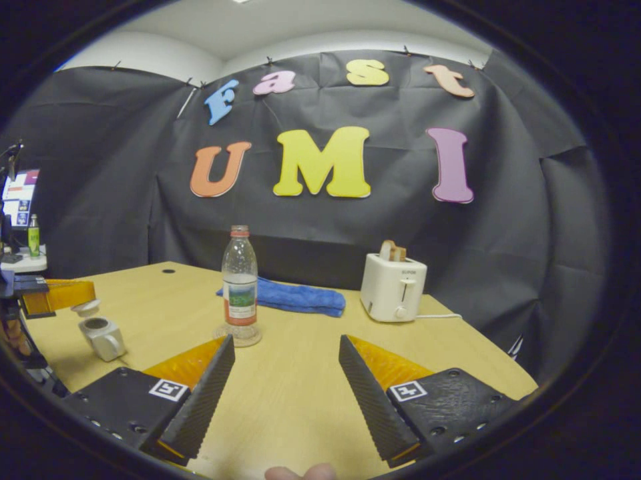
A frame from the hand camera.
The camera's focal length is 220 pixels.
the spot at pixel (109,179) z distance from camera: 692 mm
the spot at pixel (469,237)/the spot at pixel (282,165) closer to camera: The spot at pixel (469,237)
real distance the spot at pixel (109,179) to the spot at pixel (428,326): 1486 mm
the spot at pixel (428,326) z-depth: 436 mm
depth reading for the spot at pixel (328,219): 684 mm
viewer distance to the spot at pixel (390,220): 630 mm
